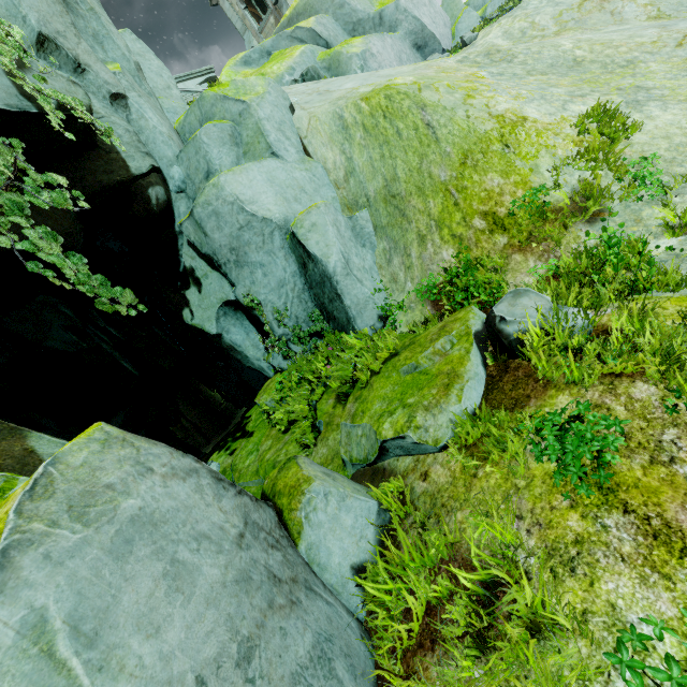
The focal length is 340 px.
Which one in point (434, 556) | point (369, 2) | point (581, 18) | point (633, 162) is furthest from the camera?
point (369, 2)

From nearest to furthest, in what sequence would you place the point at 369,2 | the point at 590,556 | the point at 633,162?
the point at 590,556, the point at 633,162, the point at 369,2

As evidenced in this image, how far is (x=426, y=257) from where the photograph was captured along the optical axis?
688cm

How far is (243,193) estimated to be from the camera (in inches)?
275

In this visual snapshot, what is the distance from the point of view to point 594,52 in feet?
25.1

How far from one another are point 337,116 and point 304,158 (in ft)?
3.66

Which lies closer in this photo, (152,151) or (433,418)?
(433,418)

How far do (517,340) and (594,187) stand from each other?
3.73m

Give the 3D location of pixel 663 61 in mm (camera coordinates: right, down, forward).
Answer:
(6519, -5733, 6988)

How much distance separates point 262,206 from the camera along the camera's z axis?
280 inches

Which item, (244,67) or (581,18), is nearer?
(581,18)

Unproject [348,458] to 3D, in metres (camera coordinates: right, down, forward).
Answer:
(0.07, 1.64, 4.88)

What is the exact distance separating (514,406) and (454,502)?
1137 mm

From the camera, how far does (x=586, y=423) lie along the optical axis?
8.66ft

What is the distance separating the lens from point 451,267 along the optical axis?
20.7 feet

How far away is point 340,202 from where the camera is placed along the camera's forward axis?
793 cm

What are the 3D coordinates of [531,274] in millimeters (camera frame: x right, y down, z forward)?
(3121, -1147, 5691)

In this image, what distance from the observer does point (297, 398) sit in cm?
585

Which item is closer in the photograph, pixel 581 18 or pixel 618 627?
pixel 618 627

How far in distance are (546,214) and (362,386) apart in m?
4.25

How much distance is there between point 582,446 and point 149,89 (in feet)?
35.3

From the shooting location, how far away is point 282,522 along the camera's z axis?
3010 mm

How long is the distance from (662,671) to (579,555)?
0.58 meters
